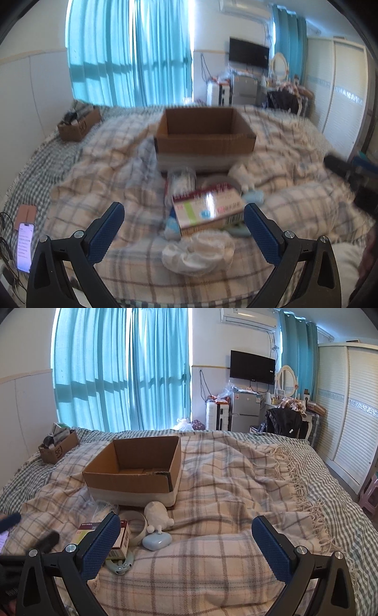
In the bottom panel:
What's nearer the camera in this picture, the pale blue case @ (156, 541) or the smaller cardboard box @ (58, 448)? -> pale blue case
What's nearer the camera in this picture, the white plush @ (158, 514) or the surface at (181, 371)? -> white plush @ (158, 514)
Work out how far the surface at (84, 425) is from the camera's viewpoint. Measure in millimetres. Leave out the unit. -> 1153
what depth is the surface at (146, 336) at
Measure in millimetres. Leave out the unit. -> 1816
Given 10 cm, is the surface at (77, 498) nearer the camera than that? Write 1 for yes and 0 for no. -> 0
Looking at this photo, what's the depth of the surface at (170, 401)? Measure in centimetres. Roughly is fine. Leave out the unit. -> 238
